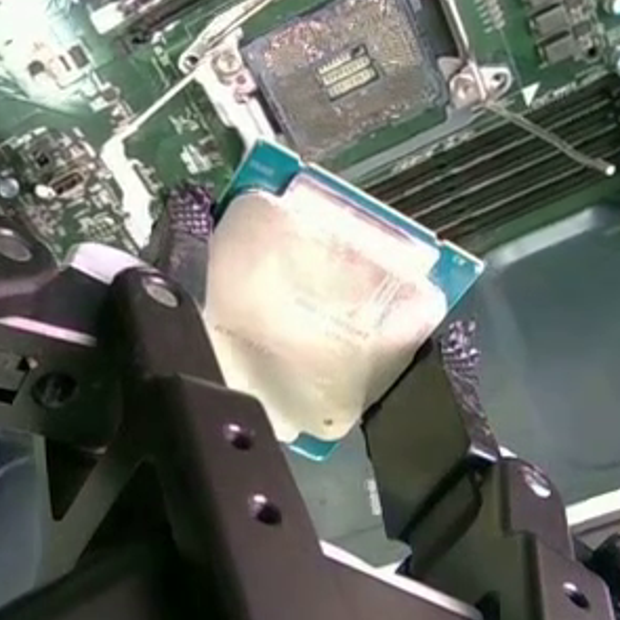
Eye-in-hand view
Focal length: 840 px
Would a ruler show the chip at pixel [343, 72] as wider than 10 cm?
no

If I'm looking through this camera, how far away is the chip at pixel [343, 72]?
293 mm

